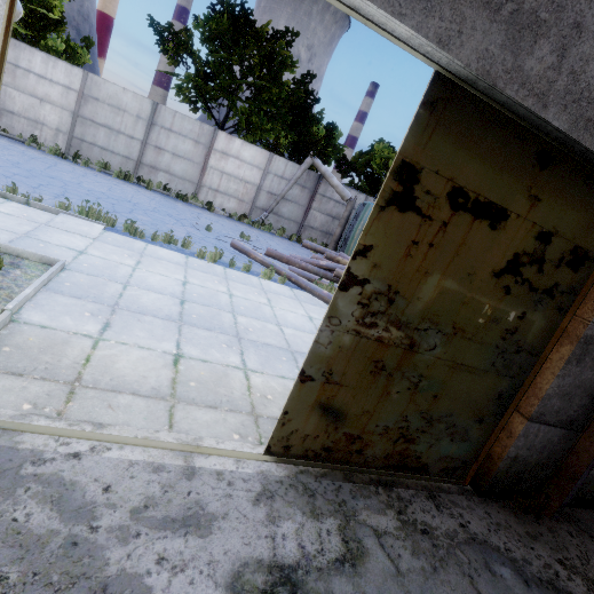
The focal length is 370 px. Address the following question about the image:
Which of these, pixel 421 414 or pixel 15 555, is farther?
pixel 421 414

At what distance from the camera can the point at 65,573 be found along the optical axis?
2311 mm

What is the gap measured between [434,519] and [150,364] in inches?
146

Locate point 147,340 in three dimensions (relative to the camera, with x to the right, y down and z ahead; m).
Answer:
(-2.10, 0.60, 5.17)

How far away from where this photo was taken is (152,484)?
3.08 m

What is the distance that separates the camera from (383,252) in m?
3.30

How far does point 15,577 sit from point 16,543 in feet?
0.69

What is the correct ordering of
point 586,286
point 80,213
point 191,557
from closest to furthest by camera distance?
point 191,557, point 586,286, point 80,213

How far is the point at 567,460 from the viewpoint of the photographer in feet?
15.8

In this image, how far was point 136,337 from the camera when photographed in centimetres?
515

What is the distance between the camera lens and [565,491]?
4.76 m

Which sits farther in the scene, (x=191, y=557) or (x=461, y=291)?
(x=461, y=291)

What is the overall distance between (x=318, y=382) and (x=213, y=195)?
16654mm

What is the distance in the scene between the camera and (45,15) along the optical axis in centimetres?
1626

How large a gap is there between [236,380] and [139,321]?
179 cm

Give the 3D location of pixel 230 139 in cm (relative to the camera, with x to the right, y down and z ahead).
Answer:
(-328, -785, 1779)

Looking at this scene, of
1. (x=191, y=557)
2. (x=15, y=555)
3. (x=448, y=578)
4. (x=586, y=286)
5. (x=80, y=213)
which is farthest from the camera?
(x=80, y=213)

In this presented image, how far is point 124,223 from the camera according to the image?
9408mm

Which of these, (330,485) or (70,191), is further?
(70,191)

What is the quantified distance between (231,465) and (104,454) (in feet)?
3.67

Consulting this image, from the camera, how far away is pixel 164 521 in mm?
2841

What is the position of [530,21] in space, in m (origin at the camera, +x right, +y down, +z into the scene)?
(1.74, -2.05, 2.61)

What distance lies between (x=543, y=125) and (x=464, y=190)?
0.82 metres
